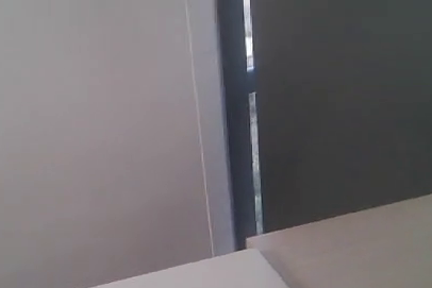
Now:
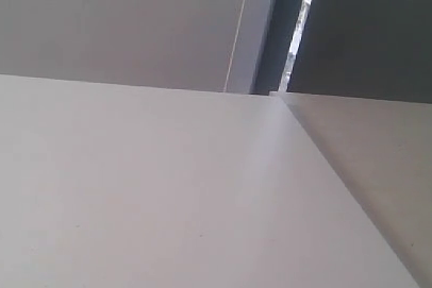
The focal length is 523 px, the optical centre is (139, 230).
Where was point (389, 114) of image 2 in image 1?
[352, 238]
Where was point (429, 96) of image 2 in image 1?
[384, 197]
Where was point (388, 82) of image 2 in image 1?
[345, 195]
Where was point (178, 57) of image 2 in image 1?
[161, 220]
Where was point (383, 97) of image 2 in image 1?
[345, 207]
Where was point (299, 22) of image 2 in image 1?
[253, 169]
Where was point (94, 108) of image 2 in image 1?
out of view
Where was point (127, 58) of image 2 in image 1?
[118, 234]
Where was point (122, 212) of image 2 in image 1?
out of view
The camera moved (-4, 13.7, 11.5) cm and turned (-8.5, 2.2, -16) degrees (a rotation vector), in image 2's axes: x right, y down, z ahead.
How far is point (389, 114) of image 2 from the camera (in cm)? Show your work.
Match in image 1: (352, 238)
Lens distortion: small
Without the rotation = (352, 238) rotated by (8.5, -2.2, 16) degrees = (330, 217)
Disparity in y = 217 - 114 = 103 px
Pixels from centre = 217 - 230 = -13 px
Depth = (focal length * move down - pixels from centre * move ahead) / disparity = (523 * 13.7 - (-13) * 11.5) / 103 = (7165.1 - (-149.5)) / 103 = 7314.6 / 103 = 71.0 cm
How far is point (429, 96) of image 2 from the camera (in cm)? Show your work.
Match in image 1: (384, 197)
Lens distortion: small
Without the rotation = (384, 197) rotated by (8.5, -2.2, 16) degrees = (373, 186)
Disparity in y = 186 - 96 = 90 px
Pixels from centre = 186 - 230 = -44 px
Depth = (focal length * move down - pixels from centre * move ahead) / disparity = (523 * 13.7 - (-44) * 11.5) / 90 = (7165.1 - (-506)) / 90 = 7671.1 / 90 = 85.2 cm
